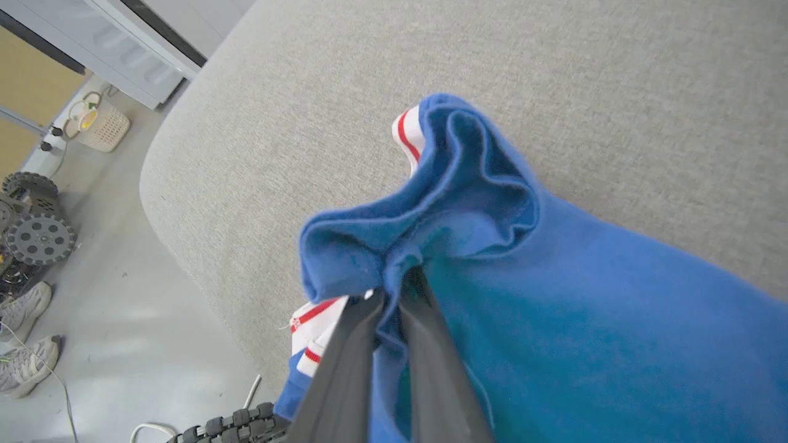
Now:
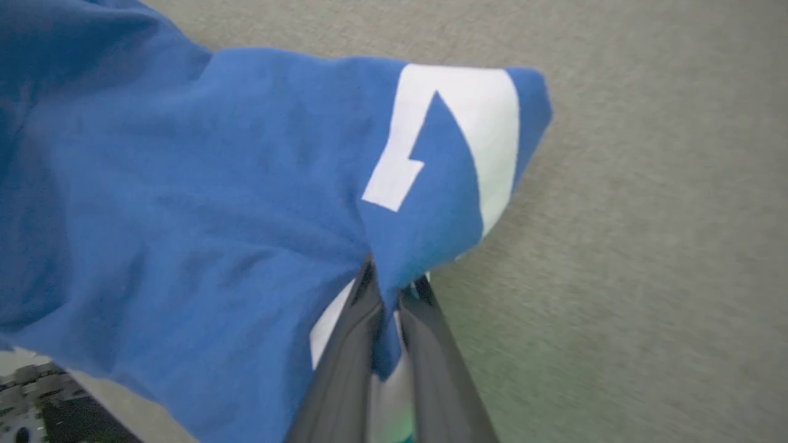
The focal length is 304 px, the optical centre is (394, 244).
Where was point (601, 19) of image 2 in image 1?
out of view
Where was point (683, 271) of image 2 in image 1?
out of view
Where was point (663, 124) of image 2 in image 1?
out of view
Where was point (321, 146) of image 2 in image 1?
out of view
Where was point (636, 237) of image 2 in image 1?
out of view
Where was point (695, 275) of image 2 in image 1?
out of view
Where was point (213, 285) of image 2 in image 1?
out of view
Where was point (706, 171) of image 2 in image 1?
out of view
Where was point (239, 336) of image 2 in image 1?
out of view
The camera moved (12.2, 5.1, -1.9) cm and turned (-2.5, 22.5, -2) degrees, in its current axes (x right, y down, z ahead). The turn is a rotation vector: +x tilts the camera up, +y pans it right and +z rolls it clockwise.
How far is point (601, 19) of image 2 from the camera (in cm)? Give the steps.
In image 1: out of view, so can't triangulate
Depth by eye ≈ 15.8 cm
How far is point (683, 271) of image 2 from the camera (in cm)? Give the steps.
In image 1: out of view, so can't triangulate
Depth by eye ≈ 11.8 cm
